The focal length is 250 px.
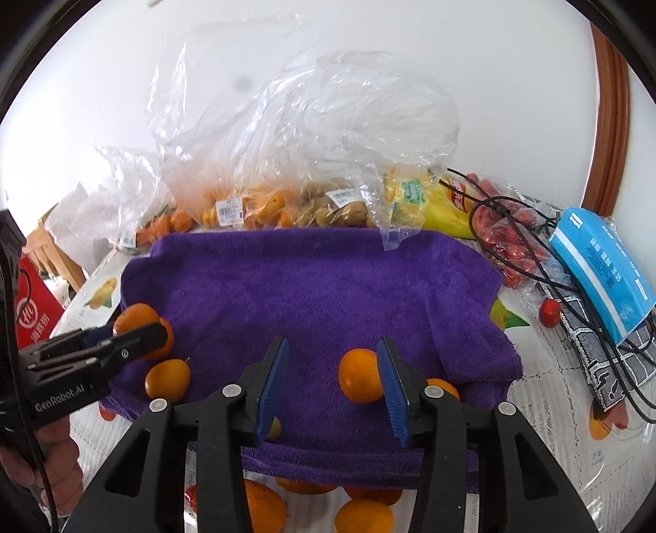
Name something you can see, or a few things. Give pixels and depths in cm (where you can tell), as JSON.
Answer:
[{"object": "small orange fruit", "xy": [361, 375], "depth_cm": 14.1}, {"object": "small yellow fruit", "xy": [274, 429]}]

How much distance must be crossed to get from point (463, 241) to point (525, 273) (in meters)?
0.092

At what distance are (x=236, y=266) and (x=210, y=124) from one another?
0.512ft

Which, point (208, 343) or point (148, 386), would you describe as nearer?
point (148, 386)

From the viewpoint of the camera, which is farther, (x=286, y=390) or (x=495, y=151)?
(x=495, y=151)

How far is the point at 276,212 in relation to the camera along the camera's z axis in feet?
1.005

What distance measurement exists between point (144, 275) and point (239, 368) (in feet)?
0.544

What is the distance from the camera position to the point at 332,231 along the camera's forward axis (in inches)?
9.74

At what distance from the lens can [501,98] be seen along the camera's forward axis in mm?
246

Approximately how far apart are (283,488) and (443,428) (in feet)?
0.401

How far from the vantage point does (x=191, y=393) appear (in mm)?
160

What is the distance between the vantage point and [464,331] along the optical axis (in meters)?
0.153

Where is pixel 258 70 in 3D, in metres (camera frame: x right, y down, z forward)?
(-0.109, -0.304, 0.263)

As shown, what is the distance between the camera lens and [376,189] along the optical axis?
20.2 centimetres

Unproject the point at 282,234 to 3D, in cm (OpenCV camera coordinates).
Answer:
(-5.2, -4.5, 25.4)

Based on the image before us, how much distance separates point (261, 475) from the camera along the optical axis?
0.120 metres

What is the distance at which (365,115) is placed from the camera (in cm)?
20.2

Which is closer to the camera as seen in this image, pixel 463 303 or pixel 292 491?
pixel 292 491
